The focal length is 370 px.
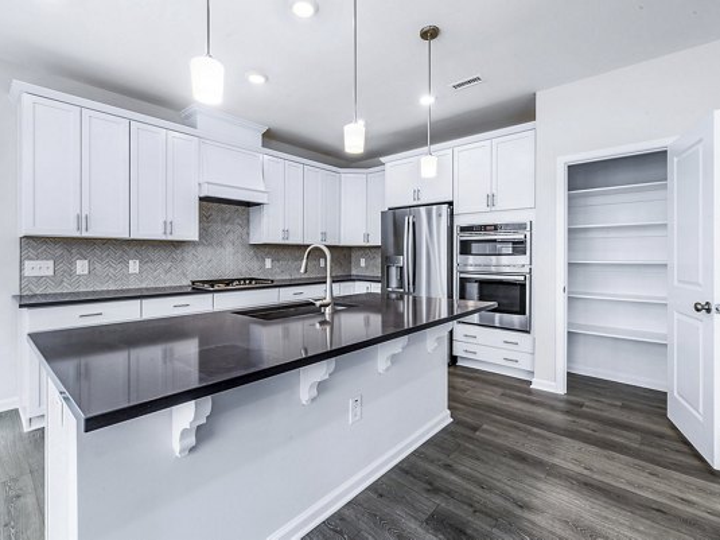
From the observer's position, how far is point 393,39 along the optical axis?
2568 millimetres

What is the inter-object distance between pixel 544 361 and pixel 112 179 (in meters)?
4.10

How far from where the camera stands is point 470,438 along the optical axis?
2.49 metres

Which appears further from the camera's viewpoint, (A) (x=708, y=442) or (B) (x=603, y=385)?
(B) (x=603, y=385)

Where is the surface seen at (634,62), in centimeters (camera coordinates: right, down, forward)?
(215, -162, 290)

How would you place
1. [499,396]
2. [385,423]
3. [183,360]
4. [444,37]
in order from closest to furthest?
[183,360] → [385,423] → [444,37] → [499,396]

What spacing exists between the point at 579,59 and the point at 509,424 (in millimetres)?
2830

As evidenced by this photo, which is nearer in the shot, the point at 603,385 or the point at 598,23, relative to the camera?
the point at 598,23

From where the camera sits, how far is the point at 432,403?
257 centimetres

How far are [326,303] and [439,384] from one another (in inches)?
44.4

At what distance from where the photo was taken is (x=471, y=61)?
2876 millimetres

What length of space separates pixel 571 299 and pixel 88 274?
4709mm

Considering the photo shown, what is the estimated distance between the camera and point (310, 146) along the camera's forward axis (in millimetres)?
5098

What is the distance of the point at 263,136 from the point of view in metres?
4.65

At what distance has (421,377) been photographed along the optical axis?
2440 mm

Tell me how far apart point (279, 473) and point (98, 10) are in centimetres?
283

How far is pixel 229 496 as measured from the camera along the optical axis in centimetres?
136

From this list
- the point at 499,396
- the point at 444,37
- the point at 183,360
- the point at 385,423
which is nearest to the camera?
the point at 183,360

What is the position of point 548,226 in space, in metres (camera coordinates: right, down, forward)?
(1.72, -0.39, 3.37)

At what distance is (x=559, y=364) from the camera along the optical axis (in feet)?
10.9

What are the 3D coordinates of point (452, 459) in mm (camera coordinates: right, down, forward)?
(562, 1149, 2230)

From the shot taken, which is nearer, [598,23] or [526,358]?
[598,23]

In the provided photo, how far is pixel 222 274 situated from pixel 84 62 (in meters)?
2.20
